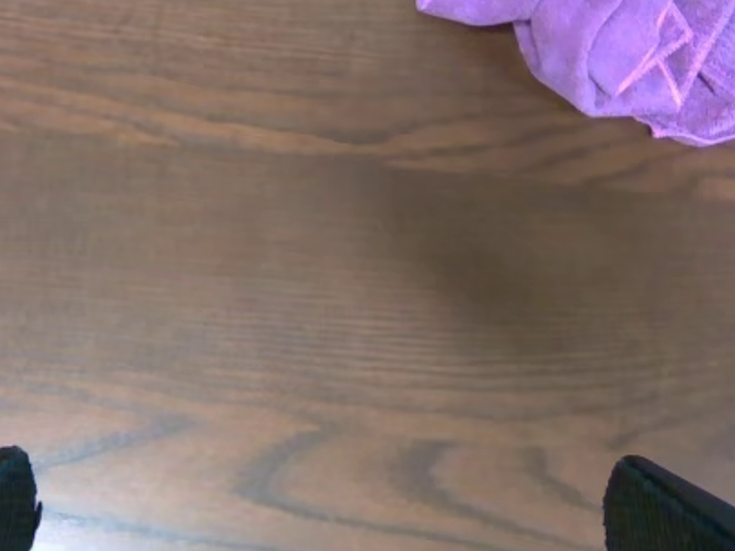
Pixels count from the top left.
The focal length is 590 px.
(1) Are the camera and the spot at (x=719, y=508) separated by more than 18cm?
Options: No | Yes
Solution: No
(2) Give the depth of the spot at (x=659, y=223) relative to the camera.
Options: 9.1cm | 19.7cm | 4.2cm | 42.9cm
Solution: 42.9cm
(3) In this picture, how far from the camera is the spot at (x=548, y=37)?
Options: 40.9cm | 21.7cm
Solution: 40.9cm
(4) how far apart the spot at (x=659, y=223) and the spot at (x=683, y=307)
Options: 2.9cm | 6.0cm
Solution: 6.0cm
